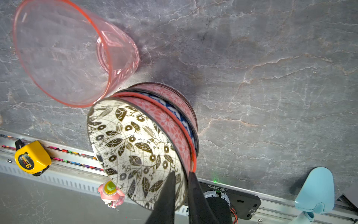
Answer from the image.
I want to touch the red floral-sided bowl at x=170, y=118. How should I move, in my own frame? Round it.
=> Left by 1 centimetre; up by 3 centimetres; forward by 3 centimetres
